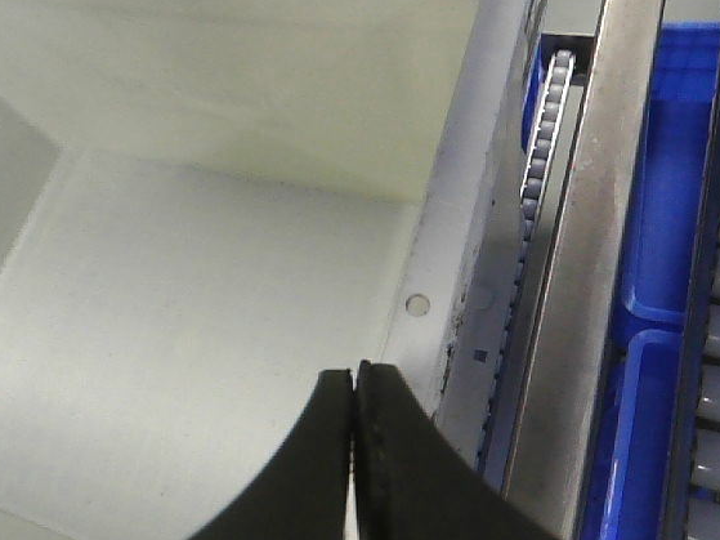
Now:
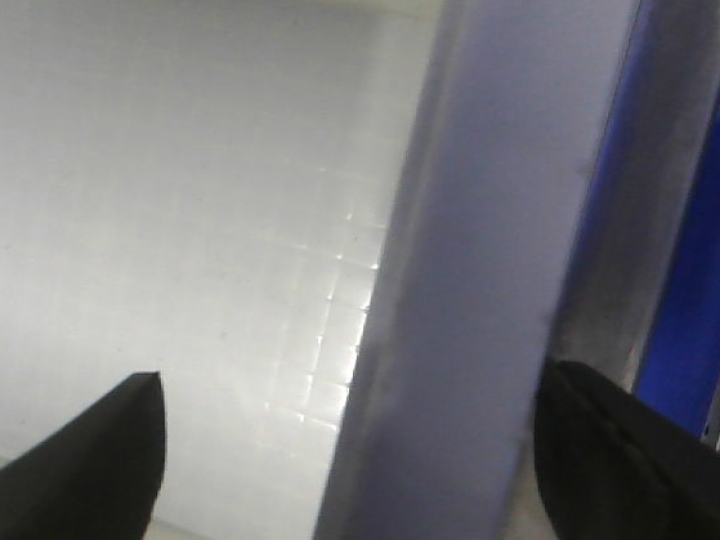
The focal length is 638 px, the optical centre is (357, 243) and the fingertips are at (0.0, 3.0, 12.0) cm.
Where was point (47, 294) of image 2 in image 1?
[136, 392]
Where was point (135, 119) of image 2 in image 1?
[227, 267]
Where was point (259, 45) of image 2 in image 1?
[320, 222]
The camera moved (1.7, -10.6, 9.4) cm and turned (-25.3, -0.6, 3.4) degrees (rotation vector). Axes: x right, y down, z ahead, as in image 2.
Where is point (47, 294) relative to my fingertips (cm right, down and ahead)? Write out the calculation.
Match in image 1: (136, 392)
Lens distortion: small
With the camera's turn undone = (136, 392) rotated by (25.3, 0.6, -3.4) degrees = (146, 118)
Shift in y = 118 - 294 = -176 px
Pixels from centre = 118 - 243 = -125 px
Depth = (focal length * move down - pixels from centre * move ahead) / shift = (638 * (-10.6) - (-125) * 9.4) / (-176) = (-6762.8 - (-1175)) / (-176) = -5587.8 / (-176) = 31.7 cm
Right of the camera = (x - centre x) * depth / focal length = (47 - 357) * 31.7 / 638 = -15.4 cm
Down from the camera = (y - centre y) * depth / focal length = (294 - 243) * 31.7 / 638 = 2.5 cm
From the fingertips = (right, down, depth) - fingertips = (-15.4, 2.5, 31.7) - (0.0, 3.0, 12.0) = (-15.4, -0.5, 19.7) cm
Is that point where the fingertips would close? no
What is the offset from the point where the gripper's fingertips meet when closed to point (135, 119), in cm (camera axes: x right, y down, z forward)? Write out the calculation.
Match in image 1: (227, 267)
Lens distortion: small
With the camera's turn undone = (227, 267) rotated by (25.3, 0.6, -3.4) degrees = (216, -21)
Shift in y = -21 - 119 = -140 px
Pixels from centre = -21 - 243 = -264 px
Depth = (focal length * move down - pixels from centre * move ahead) / shift = (638 * (-10.6) - (-264) * 9.4) / (-140) = (-6762.8 - (-2481.6)) / (-140) = -4281.2 / (-140) = 30.6 cm
Right of the camera = (x - centre x) * depth / focal length = (135 - 357) * 30.6 / 638 = -10.6 cm
Down from the camera = (y - centre y) * depth / focal length = (119 - 243) * 30.6 / 638 = -5.9 cm
From the fingertips = (right, down, depth) - fingertips = (-10.6, -5.9, 30.6) - (0.0, 3.0, 12.0) = (-10.6, -8.9, 18.6) cm
Is that point where the fingertips would close? no
